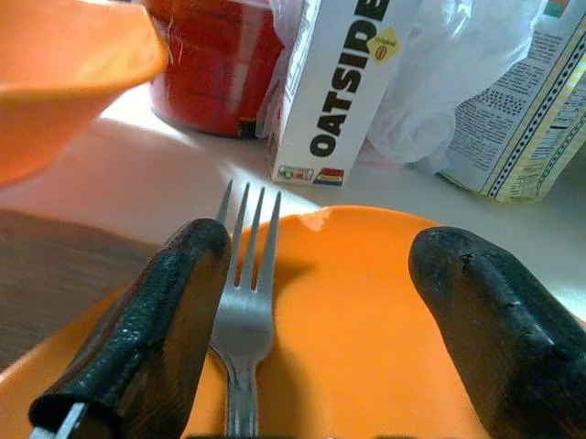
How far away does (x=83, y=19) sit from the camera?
0.672 feet

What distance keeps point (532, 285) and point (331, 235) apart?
93 millimetres

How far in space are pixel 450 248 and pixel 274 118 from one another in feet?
0.51

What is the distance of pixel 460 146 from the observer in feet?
0.82

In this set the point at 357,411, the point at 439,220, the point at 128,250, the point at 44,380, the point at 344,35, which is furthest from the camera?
the point at 439,220

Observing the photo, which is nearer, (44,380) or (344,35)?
(44,380)

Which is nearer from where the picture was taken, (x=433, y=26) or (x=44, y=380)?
(x=44, y=380)

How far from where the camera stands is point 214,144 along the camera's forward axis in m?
0.23

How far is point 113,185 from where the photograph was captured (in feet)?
0.57

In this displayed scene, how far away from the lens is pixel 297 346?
0.388 feet

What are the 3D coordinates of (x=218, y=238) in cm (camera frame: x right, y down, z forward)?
(-1.9, 0.6, 9.3)

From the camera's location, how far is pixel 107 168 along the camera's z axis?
183mm

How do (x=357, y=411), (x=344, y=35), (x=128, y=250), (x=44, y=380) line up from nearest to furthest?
(x=44, y=380)
(x=357, y=411)
(x=128, y=250)
(x=344, y=35)

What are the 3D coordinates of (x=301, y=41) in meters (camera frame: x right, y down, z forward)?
(0.004, -0.083, 0.178)

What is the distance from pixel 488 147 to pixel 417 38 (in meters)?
0.10

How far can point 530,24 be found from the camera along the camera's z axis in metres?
0.18

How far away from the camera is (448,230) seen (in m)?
0.09

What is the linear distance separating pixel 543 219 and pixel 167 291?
274 mm

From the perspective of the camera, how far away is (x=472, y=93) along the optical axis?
0.20 meters

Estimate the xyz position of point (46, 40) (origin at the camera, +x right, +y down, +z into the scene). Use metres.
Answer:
(-0.135, -0.094, 0.201)

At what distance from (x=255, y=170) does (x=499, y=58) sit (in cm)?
14.0

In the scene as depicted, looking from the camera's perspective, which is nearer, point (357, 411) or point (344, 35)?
point (357, 411)

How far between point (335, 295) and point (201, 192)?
89 mm
